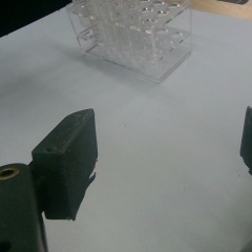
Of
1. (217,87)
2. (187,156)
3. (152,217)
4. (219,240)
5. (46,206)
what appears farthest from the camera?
(217,87)

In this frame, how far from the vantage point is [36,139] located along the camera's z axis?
270mm

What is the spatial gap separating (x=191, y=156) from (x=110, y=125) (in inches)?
3.82

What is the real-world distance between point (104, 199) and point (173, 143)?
85mm

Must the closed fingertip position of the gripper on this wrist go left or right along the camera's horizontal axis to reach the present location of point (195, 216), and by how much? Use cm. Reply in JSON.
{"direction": "right", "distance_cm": 3.3}

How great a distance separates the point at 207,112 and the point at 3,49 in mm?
382

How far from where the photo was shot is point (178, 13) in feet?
0.854

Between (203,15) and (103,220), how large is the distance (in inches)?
14.92

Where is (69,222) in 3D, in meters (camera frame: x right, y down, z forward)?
(-0.046, 0.081, 0.196)

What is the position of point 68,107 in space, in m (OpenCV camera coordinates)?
(-0.070, -0.023, 0.295)

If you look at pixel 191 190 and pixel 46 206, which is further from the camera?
pixel 191 190

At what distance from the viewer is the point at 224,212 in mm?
172

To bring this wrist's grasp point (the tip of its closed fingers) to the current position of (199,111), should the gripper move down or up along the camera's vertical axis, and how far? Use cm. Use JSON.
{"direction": "up", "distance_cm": 2.2}

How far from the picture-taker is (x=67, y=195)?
0.243ft

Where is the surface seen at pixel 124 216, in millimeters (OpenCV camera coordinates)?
(-1, 75, 189)

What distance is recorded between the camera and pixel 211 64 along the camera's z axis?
0.297 meters

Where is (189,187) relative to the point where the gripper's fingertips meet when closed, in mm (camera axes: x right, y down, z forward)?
(33, 47, 82)

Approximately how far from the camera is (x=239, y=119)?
228mm

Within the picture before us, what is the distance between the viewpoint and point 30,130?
28.1 cm

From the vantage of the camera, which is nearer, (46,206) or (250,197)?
(46,206)

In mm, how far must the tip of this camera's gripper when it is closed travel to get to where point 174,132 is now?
128

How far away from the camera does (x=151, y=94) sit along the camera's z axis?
0.922 ft

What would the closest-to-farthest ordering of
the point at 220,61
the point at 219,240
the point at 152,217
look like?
the point at 219,240 → the point at 152,217 → the point at 220,61

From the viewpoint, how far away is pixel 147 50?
0.895 feet

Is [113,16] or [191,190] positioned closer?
[191,190]

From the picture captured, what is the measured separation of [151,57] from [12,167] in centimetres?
23.1

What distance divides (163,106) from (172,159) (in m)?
0.073
